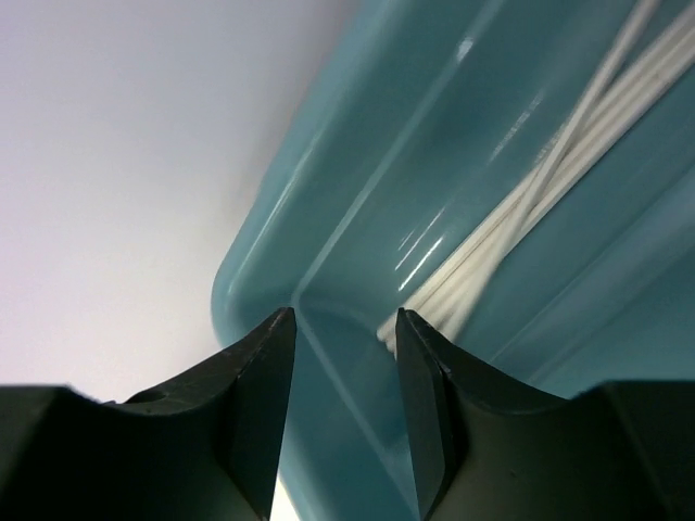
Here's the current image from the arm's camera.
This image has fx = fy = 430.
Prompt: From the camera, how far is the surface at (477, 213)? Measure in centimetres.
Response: Depth: 21.2 centimeters.

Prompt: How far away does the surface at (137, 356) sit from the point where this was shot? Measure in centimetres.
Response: About 35.3 centimeters from the camera.

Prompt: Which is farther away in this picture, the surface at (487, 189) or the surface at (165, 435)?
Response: I'd go with the surface at (487, 189).

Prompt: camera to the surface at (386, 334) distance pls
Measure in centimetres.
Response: Close to 24.9 centimeters.

